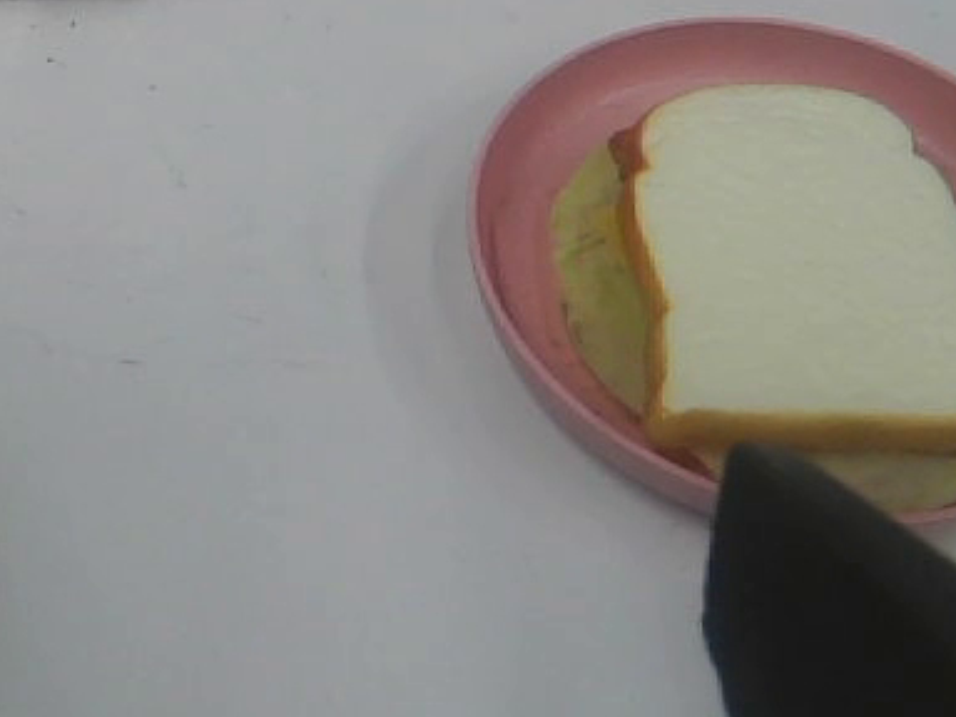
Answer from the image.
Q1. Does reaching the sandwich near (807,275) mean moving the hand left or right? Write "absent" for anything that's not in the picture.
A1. right

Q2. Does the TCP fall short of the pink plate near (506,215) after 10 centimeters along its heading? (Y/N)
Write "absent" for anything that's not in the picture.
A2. Y

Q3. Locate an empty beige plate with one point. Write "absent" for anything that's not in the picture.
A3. absent

